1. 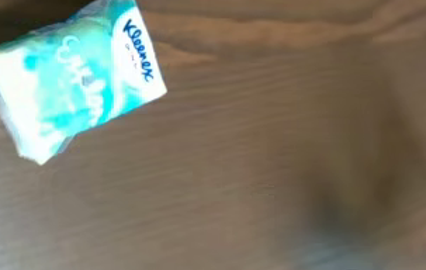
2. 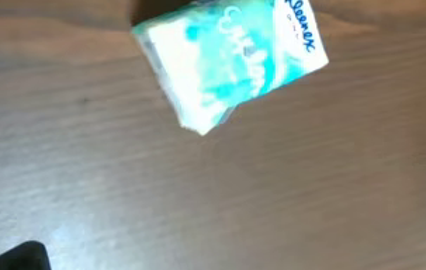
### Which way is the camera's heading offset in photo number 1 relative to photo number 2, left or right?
right

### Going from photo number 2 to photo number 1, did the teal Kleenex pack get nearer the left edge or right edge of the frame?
left edge

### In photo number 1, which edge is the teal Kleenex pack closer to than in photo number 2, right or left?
left

